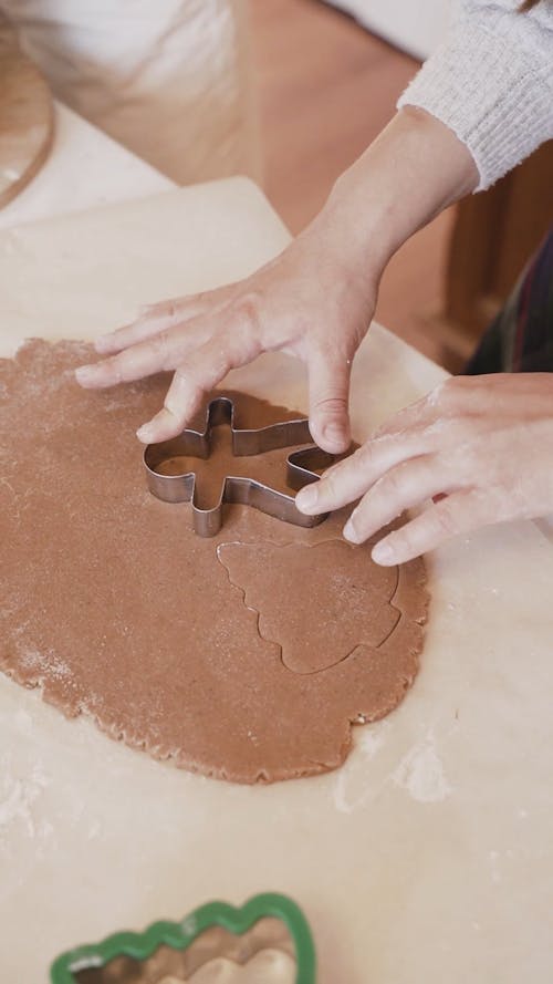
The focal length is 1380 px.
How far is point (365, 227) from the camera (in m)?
0.748
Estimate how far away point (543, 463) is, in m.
0.657
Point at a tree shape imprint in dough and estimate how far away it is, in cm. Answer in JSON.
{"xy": [314, 599], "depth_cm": 68.5}
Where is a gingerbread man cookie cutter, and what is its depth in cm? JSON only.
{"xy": [232, 483], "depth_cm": 70.5}
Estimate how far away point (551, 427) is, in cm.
66.1
